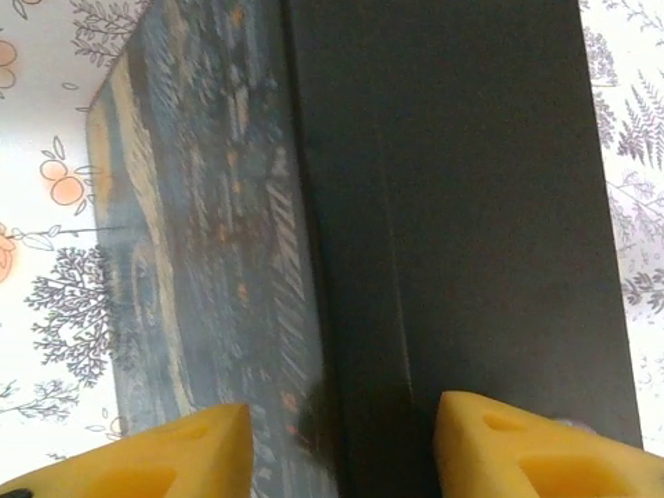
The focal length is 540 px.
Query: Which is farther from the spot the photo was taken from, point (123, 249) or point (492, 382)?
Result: My answer is point (123, 249).
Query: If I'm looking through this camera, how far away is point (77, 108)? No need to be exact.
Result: Maybe 23cm.
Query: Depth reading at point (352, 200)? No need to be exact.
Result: 9cm.
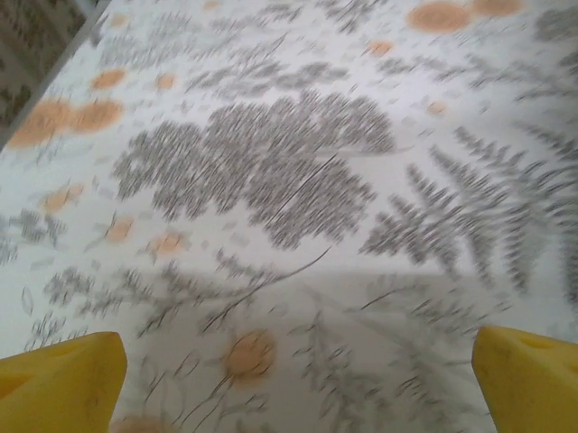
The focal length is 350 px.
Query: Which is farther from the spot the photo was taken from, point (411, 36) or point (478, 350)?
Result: My answer is point (411, 36).
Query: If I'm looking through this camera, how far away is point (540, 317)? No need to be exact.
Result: Maybe 13cm.
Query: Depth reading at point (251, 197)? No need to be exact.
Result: 18cm.
